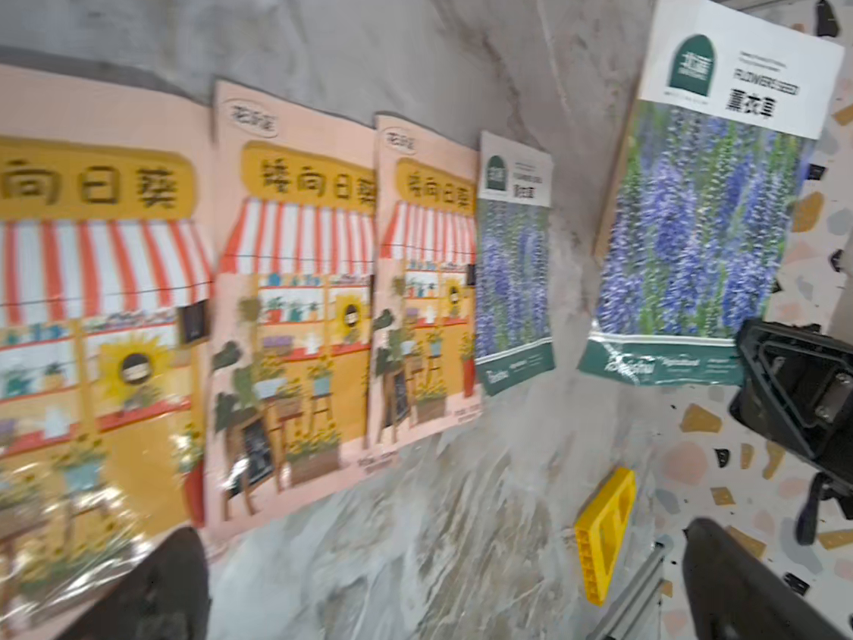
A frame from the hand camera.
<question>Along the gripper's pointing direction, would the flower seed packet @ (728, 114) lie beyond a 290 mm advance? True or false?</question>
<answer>False.</answer>
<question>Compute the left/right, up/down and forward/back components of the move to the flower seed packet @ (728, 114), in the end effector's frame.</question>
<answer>5.6 in right, 1.3 in up, 8.0 in forward.</answer>
